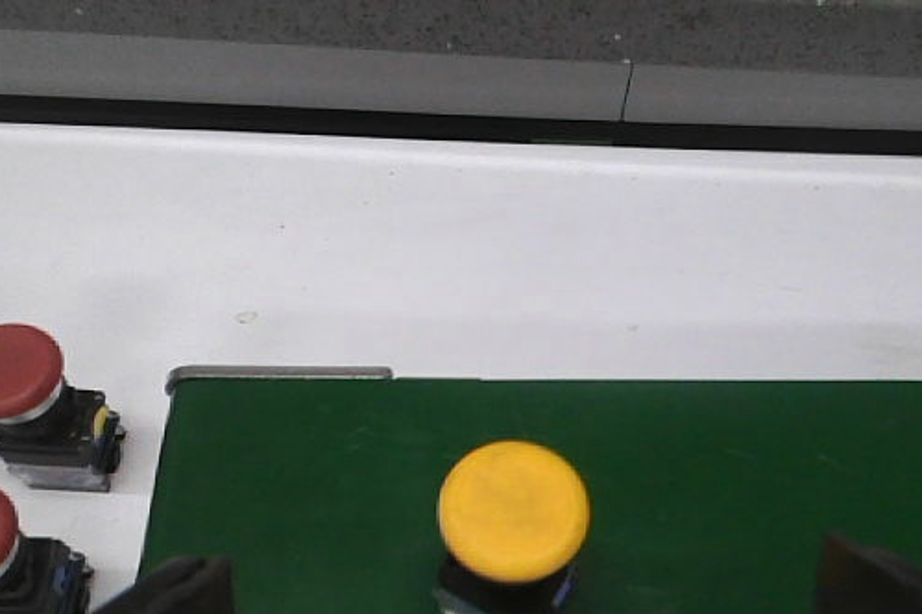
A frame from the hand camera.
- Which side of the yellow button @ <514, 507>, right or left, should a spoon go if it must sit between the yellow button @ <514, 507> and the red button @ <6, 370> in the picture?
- Left
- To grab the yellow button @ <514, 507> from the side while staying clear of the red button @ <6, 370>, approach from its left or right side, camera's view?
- Right
